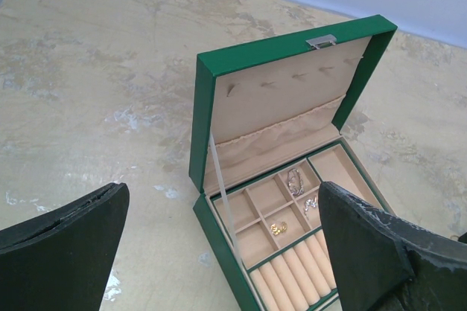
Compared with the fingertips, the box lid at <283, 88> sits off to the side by 2.2 inches right.
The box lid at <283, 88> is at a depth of 13.3 inches.
